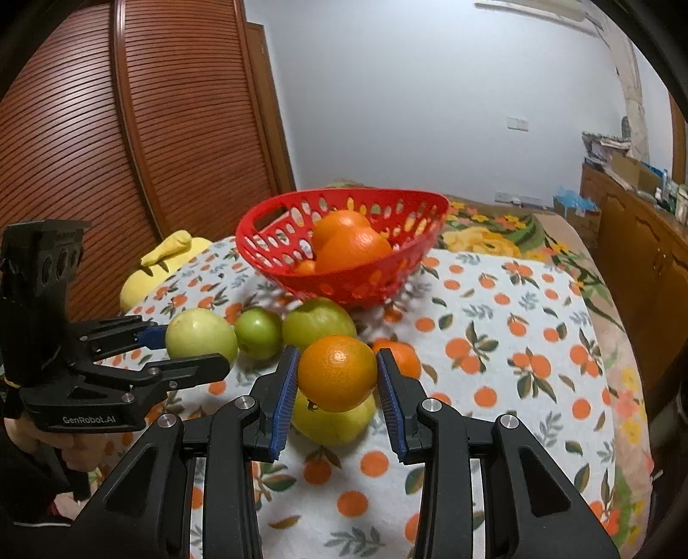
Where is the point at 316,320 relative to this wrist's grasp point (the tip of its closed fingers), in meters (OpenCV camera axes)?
(-0.017, -0.009, 0.073)

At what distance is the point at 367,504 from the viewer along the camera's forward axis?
0.432 feet

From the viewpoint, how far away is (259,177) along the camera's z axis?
1248 mm

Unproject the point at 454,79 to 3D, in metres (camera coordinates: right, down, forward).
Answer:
(0.851, -1.491, 1.342)

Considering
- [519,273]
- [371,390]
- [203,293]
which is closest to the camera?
[371,390]

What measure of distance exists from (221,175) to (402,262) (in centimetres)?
108.8

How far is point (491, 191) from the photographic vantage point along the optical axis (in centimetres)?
175.8

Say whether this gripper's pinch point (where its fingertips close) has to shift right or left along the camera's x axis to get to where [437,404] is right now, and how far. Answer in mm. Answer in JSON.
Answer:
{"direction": "right", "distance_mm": 32}

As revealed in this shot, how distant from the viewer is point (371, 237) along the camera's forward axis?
0.849 ft

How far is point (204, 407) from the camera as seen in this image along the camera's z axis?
21.3cm

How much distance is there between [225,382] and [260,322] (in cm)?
7.6

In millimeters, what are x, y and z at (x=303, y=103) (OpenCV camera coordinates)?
(-295, -1598, 1913)

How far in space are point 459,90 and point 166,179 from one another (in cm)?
193.4

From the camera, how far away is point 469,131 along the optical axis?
1555mm

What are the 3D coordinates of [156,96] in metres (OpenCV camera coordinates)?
(-0.668, -0.701, 0.613)

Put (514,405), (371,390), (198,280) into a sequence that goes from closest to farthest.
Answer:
(371,390) → (514,405) → (198,280)

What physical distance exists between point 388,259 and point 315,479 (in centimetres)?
17.4

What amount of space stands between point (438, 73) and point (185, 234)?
1.945 m

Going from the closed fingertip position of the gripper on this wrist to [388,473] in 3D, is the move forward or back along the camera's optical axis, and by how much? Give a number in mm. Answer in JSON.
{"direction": "forward", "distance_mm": 20}

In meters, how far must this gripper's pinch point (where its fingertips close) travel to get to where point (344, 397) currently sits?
0.028

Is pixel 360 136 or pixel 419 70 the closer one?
pixel 419 70

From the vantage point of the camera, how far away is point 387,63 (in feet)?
4.762

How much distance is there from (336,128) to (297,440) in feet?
7.584

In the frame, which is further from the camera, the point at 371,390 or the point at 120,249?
the point at 120,249

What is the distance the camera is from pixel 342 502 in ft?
0.443

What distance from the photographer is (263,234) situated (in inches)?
13.22

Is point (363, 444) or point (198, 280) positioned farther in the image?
point (198, 280)
